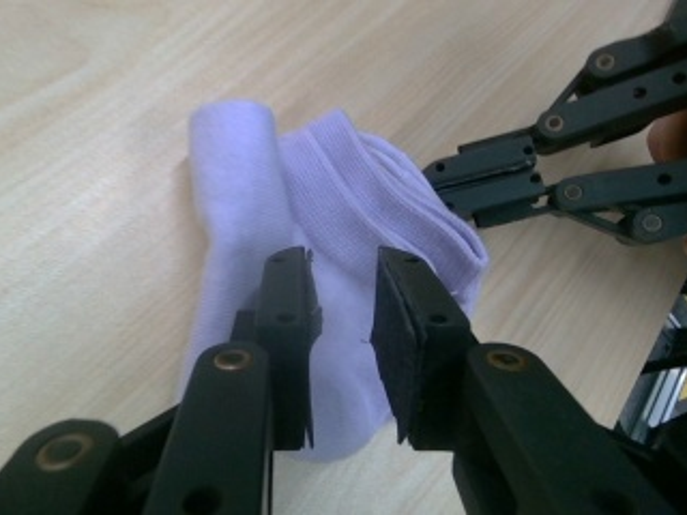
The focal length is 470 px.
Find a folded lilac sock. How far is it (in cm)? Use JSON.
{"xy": [325, 183], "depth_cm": 11.8}
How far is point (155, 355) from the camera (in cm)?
13.1
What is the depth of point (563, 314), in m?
0.20
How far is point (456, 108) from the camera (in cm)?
19.4
